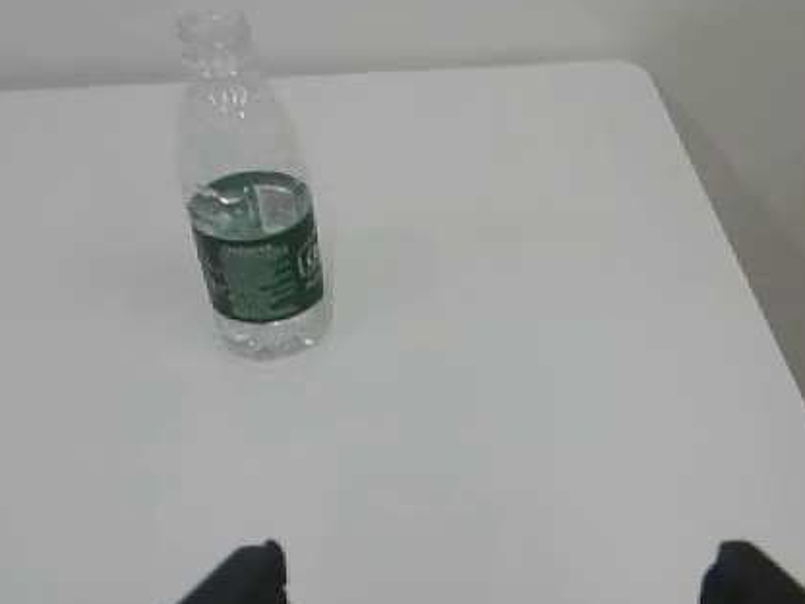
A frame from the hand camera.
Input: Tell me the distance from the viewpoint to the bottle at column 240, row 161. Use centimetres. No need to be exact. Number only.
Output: 43
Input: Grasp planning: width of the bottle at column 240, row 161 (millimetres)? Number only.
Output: 56
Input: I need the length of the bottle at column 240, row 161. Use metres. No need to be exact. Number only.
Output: 0.17
